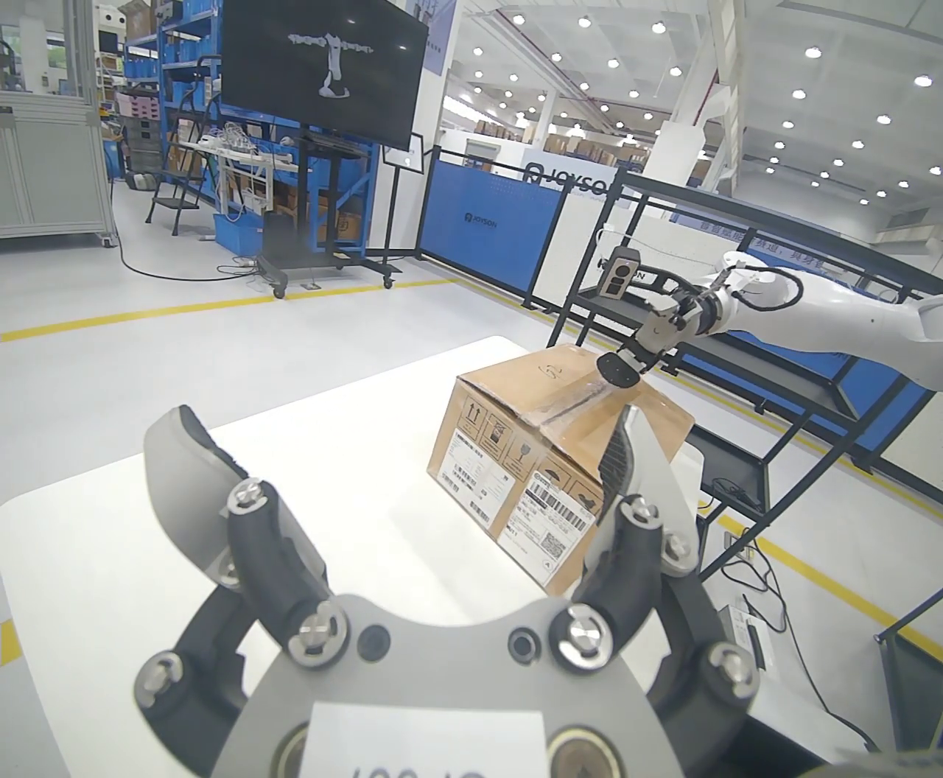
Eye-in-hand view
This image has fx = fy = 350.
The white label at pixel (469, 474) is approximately 98 mm in width.
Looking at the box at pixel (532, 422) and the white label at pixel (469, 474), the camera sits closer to the box.
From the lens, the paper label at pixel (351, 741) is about 44 mm away.
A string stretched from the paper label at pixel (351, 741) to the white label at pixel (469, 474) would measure 412 mm.
